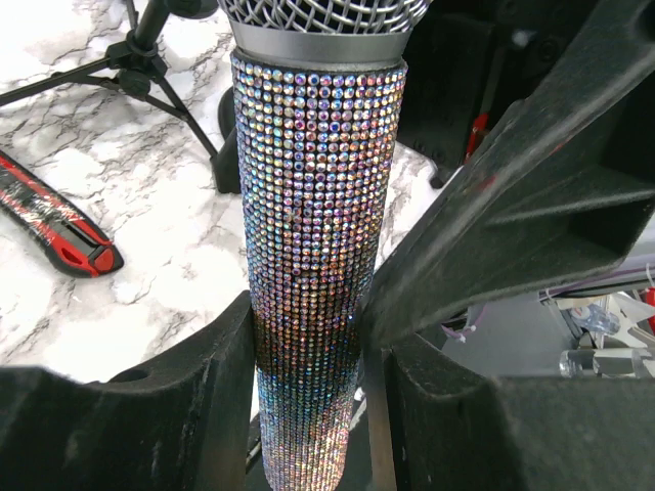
- Which one is less deep in the scene, the microphone near (311, 256) or point (66, 369)? Answer in JSON.
- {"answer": "microphone near (311, 256)"}
- How far back from the lens is point (634, 427) (mm)? A rough figure will do. Answer in JSON.
- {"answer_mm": 31}
- For this image, is the camera closer to point (294, 314) or not, when compared with point (58, 125)? Answer in JSON.
- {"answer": true}
- Is point (404, 341) nearer the camera than point (398, 445), or is it the reverse? Answer in JSON.
- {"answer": "point (398, 445)"}
- What's the depth of point (525, 130) in this frame (mm)? A rough figure will do. Answer in JSON.
- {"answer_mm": 76}
